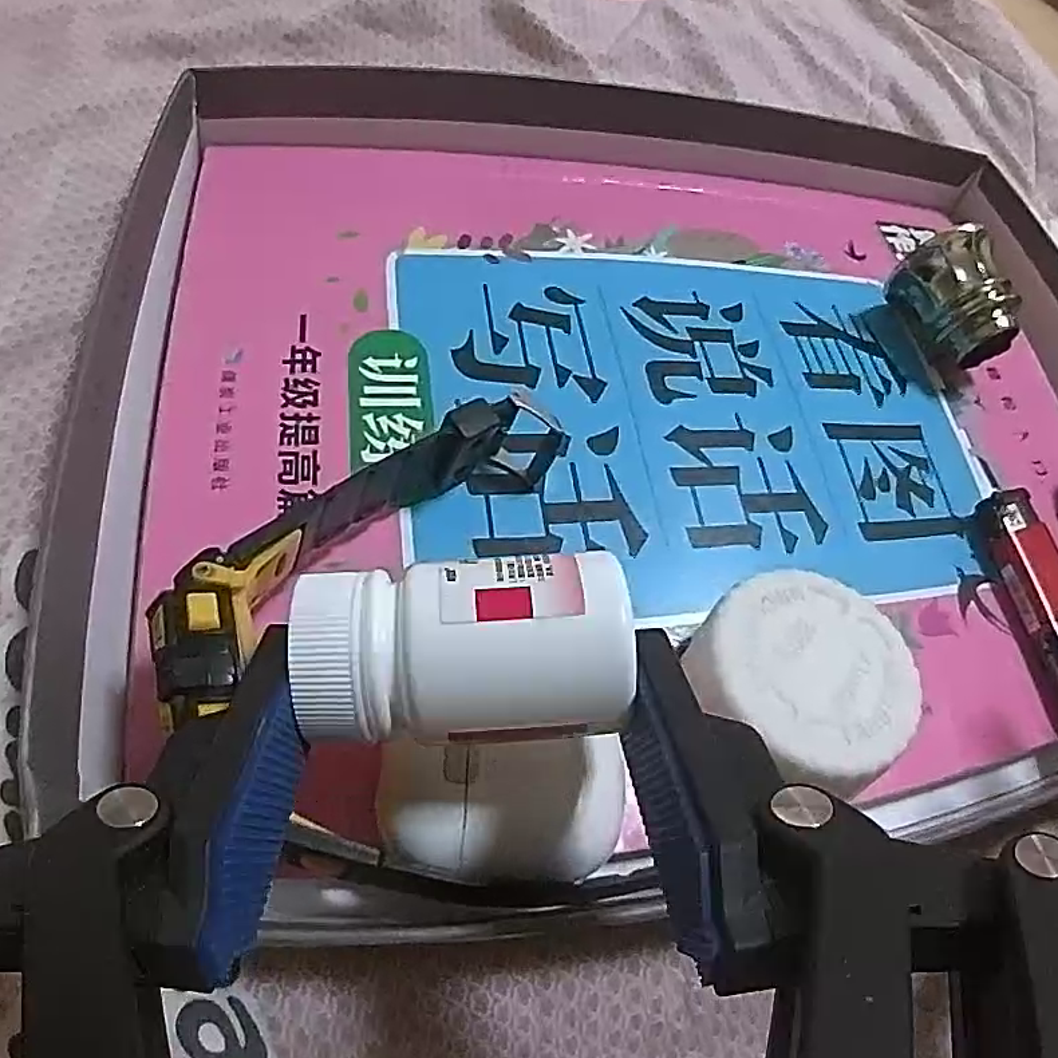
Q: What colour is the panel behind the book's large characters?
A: Bright blue
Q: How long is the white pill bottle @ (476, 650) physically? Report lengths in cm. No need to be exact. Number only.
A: 5
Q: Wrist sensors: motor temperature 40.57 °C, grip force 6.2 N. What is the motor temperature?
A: The motor temperature is 40.57 °C.
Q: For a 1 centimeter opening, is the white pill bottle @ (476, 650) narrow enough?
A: No.
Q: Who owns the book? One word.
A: Unknown
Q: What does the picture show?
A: A gripper holds a white bottle above a shallow box containing a book with Chinese writing and several small objects.
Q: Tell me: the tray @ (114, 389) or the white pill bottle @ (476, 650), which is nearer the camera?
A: white pill bottle
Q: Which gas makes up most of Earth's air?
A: Nitrogen makes up most of Earth's air.
